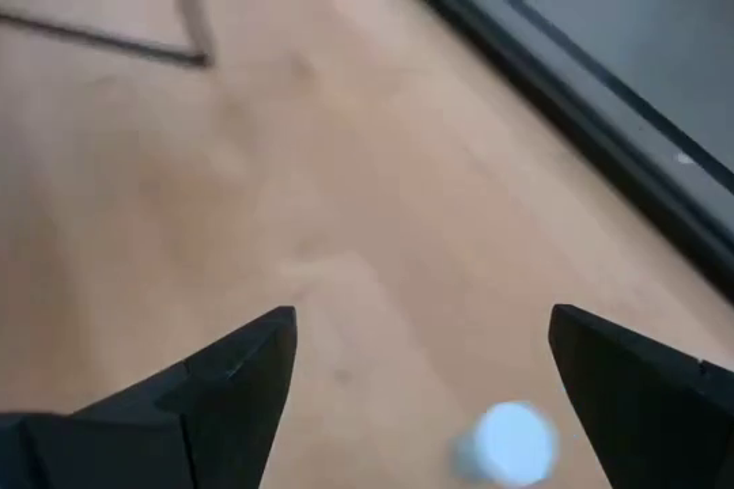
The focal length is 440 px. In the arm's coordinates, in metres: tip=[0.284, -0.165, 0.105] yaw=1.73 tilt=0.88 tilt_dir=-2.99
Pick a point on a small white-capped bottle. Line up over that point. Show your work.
Small white-capped bottle: at (510, 442)
Going straight down, the gripper lands at: (399, 401)
Gap right in the image ≈ 0.032 m
Gap up in the image ≈ -0.022 m
Image right, in the arm's axes = (cos(yaw), sin(yaw)) = (cos(1.73), sin(1.73)) = (-0.159, 0.987)
Image up, in the arm's axes = (-sin(yaw), cos(yaw)) = (-0.987, -0.159)
Move = gap right × image right + gap up × image up = 0.032 × (-0.159, 0.987) + (-0.022) × (-0.987, -0.159) = (0.017, 0.035) m
New position = tip + move = (0.284, -0.165) + (0.017, 0.035) = (0.301, -0.130) m
Length of the move = √(0.017² + 0.035²) = 0.039 m
Already lined up (within 0.02 m)? 0.039 ≥ 0.02, so no
